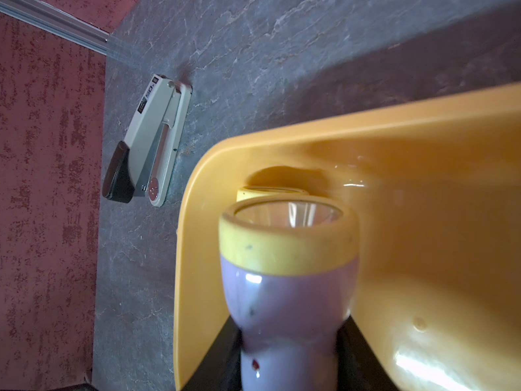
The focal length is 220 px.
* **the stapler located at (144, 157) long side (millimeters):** 136
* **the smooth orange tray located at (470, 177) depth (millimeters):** 98
